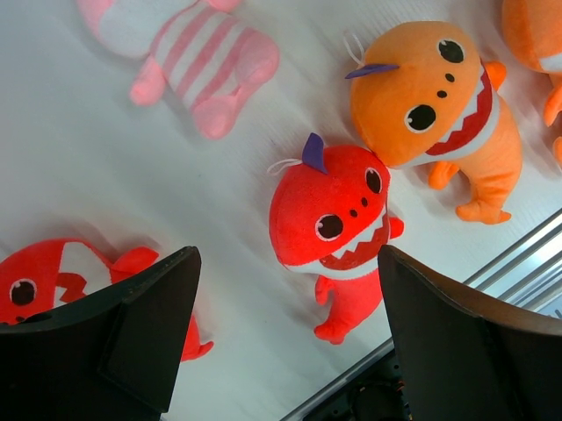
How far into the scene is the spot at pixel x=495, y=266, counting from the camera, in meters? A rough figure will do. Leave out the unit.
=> 0.40
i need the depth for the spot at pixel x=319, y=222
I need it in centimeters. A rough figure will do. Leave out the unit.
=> 28
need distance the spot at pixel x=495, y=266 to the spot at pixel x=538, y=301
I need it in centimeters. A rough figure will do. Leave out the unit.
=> 8
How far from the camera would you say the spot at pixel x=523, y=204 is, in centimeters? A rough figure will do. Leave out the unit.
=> 38
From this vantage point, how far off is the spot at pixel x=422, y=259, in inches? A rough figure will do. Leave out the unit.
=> 16
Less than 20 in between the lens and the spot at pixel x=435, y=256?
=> Yes.
